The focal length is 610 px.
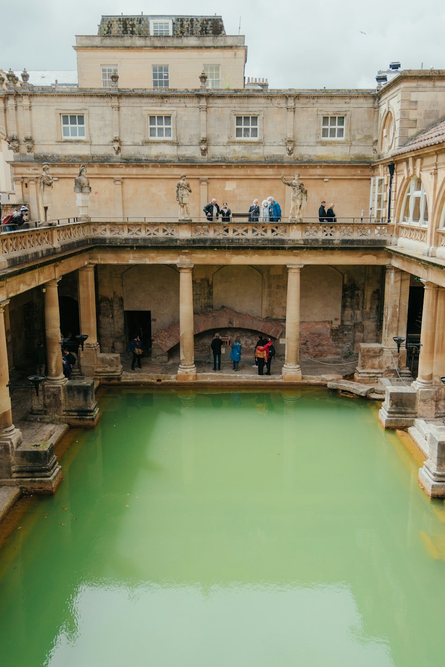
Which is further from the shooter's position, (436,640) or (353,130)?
(353,130)

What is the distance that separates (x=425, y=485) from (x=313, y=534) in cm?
347

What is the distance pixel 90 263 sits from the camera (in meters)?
22.7

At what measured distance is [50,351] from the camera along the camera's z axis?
1891cm

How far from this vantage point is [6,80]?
2827 cm

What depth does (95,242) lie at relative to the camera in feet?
73.1

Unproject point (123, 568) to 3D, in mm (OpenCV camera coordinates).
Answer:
(-1911, 4536, 11704)

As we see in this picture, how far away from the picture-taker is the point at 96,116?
25.5 meters

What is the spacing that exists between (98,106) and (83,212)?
5939mm

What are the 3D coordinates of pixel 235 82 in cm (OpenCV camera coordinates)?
(69, -1277, 3100)

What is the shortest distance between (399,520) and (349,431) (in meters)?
5.24

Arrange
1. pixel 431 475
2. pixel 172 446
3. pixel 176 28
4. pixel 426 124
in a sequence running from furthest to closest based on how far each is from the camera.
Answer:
pixel 176 28, pixel 426 124, pixel 172 446, pixel 431 475

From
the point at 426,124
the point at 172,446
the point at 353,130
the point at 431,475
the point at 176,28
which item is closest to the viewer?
the point at 431,475

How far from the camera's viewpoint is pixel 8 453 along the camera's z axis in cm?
1454

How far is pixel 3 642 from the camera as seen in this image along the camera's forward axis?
9.78 metres

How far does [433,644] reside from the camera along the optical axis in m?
9.79

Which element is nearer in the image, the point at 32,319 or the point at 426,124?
the point at 426,124

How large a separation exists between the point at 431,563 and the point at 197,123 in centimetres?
1983

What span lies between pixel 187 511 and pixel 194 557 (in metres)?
1.91

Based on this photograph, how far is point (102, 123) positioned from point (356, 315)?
13.6m

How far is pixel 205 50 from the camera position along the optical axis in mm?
30501

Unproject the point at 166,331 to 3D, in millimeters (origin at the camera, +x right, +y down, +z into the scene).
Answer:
(-2376, -78, 26066)
